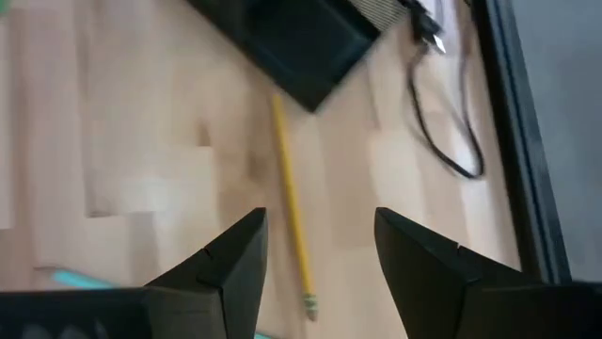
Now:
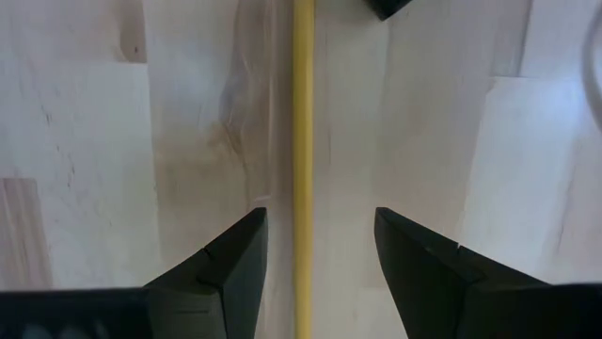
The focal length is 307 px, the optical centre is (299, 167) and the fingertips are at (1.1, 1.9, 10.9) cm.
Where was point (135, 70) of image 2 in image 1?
[205, 150]
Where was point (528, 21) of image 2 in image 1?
[375, 107]
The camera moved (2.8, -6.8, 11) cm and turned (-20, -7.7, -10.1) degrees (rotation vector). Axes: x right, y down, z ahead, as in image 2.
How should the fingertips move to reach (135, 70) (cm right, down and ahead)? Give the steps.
Same point in image 1: (205, 150)
Lens distortion: small
Without the rotation = (205, 150) rotated by (20, 7.7, 10.1) degrees = (257, 24)
Disparity in x = 257 - 135 = 122 px
Pixels from centre = 257 - 299 = -42 px
Depth = (focal length · move right - pixels from centre · move ahead) / disparity = (307 · 2.8 - (-42) · 11) / 122 = (859.6 - (-462)) / 122 = 1321.6 / 122 = 10.8 cm
Right of the camera = (x - centre x) · depth / focal length = (135 - 299) · 10.8 / 307 = -5.8 cm
Down from the camera = (y - centre y) · depth / focal length = (70 - 167) · 10.8 / 307 = -3.4 cm
Offset = (right, down, depth) - fingertips = (-5.8, -3.4, 10.8) - (1.1, 1.9, 10.9) = (-6.9, -5.3, -0.1) cm
Is that point where the fingertips would close? no
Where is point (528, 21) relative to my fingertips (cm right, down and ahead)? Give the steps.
Same point in image 1: (375, 107)
Lens distortion: small
Without the rotation = (375, 107) rotated by (20, 7.7, 10.1) degrees = (457, -2)
Disparity in x = 457 - 528 = -71 px
Pixels from centre = 457 - 299 = 158 px
Depth = (focal length · move right - pixels from centre · move ahead) / disparity = (307 · 2.8 - 158 · 11) / (-71) = (859.6 - 1738) / (-71) = -878.4 / (-71) = 12.4 cm
Right of the camera ≈ 9.4 cm
Down from the camera ≈ -6.0 cm
Offset = (right, down, depth) - fingertips = (9.4, -6.0, 12.4) - (1.1, 1.9, 10.9) = (8.3, -7.9, 1.5) cm
Is that point where the fingertips would close? no
